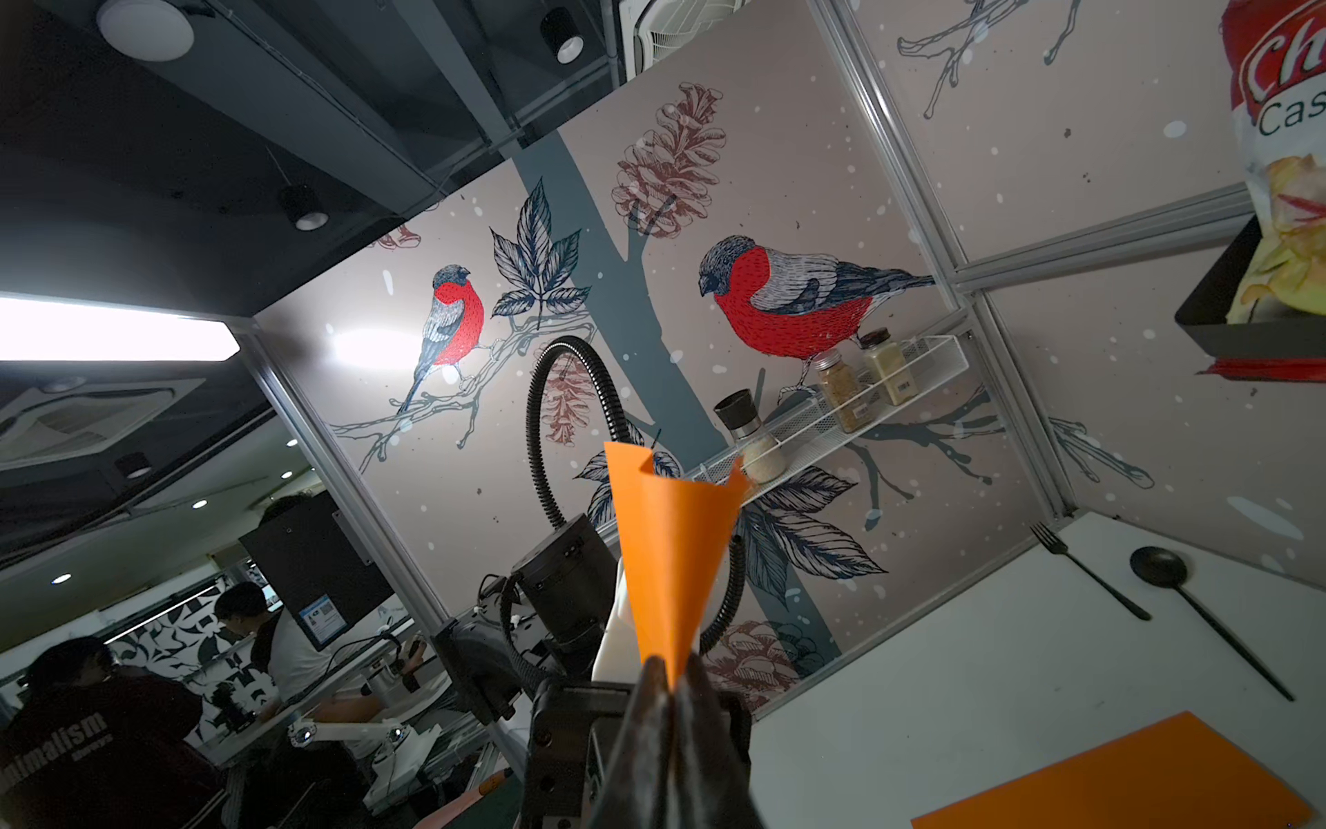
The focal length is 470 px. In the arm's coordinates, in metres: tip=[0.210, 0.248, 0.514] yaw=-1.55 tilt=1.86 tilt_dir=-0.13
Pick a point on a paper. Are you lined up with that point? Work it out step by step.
Paper: at (671, 561)
Where the gripper would land if it went straight down: (668, 674)
Error right in the picture: about 0.012 m
Error up in the picture: about -0.007 m (measured in the arm's xy plane; from this camera angle, the point appears above the landing spot)
Picture right, in the arm's axes = (cos(yaw), sin(yaw)) = (cos(-1.55), sin(-1.55)) = (0.021, -1.000)
Picture up, in the arm's axes = (-sin(yaw), cos(yaw)) = (1.000, 0.021)
Move = error right * picture right + error up * picture up = 0.012 * (0.021, -1.000) + (-0.007) * (1.000, 0.021) = (-0.007, -0.012) m
Target = tip + move = (0.210, 0.248) + (-0.007, -0.012) = (0.203, 0.236) m
Length of the move = sqrt((-0.007)^2 + (-0.012)^2) = 0.014 m
Lined up (within 0.02 m)? 0.014 < 0.02, so yes
